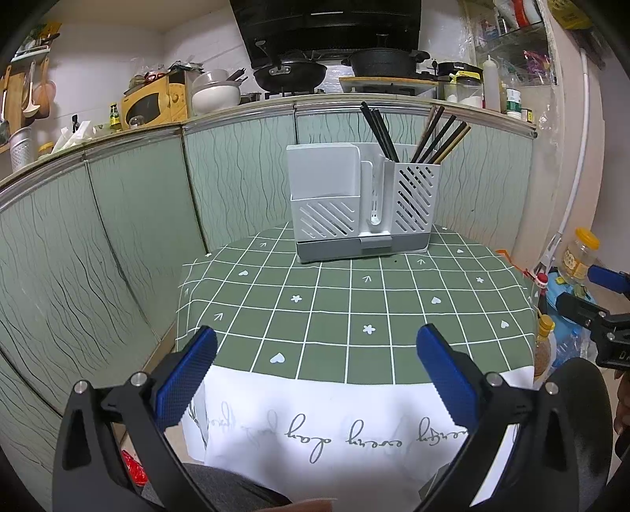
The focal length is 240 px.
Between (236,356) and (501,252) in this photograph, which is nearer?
(236,356)

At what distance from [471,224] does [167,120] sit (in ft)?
4.58

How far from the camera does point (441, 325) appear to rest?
10.48 inches

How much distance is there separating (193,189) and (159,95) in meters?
0.58

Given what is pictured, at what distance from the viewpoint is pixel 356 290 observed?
1.106 ft

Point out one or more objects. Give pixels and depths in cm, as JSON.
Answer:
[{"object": "black lidded pot", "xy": [380, 61], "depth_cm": 69.4}, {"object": "green checked tablecloth", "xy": [354, 299], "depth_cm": 31.9}, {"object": "yellow microwave", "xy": [152, 103], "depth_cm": 79.1}, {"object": "black frying pan", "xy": [291, 73], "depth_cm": 74.4}]

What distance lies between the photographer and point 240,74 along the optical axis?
65.8 centimetres

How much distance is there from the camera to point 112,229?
1.642ft

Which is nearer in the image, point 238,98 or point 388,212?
point 388,212

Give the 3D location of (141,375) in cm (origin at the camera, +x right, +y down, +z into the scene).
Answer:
(-6.2, 4.1, 6.3)

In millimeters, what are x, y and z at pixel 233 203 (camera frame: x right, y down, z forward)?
(-315, -225, 874)

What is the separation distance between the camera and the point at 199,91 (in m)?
0.64

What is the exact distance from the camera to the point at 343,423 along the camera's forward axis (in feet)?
0.59

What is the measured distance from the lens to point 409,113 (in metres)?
0.62

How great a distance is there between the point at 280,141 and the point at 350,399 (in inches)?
30.12

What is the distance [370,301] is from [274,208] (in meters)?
0.64

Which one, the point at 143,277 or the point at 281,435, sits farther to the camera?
the point at 143,277

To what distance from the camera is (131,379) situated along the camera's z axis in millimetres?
60
